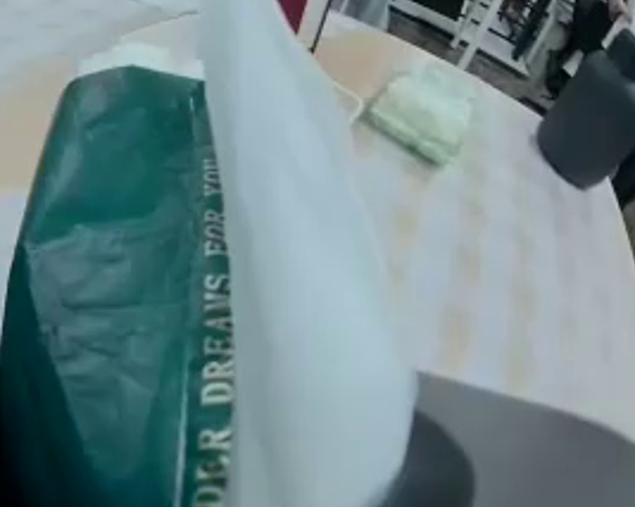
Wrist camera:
Estimate depth: the spot at 407,305.

about 305 mm

Estimate depth: the spot at 438,208.

about 388 mm

Estimate depth: the spot at 127,193.

about 73 mm

Estimate depth: the spot at 346,63.

about 503 mm

Estimate depth: the spot at 327,41.

about 528 mm

Estimate depth: the spot at 10,67.

about 257 mm

how about the spot at 464,63, is it farther than 1100 mm from the camera
Reply YES or NO.

YES

Please give distance of the spot at 464,63 from the spot at 127,193.

about 2833 mm

